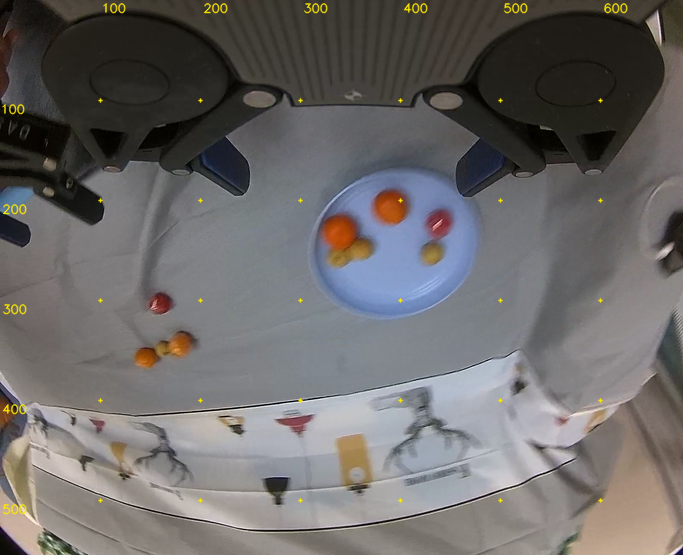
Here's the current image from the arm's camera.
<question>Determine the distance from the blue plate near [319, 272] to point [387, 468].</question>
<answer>Close to 450 millimeters.</answer>
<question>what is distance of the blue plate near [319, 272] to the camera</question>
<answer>About 383 millimeters.</answer>
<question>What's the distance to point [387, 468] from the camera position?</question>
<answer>It's about 553 millimeters away.</answer>
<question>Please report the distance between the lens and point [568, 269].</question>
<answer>357 millimeters.</answer>
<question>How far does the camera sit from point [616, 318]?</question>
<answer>Looks like 295 millimeters.</answer>
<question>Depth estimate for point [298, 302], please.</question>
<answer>It's 432 millimeters away.</answer>
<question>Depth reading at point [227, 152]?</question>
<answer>Estimated at 114 millimeters.</answer>
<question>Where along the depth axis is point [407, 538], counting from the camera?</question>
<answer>444 millimeters, roughly.</answer>
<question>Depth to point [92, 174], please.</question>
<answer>Depth: 283 millimeters.</answer>
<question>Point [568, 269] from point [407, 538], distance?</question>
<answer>Estimated: 561 millimeters.</answer>
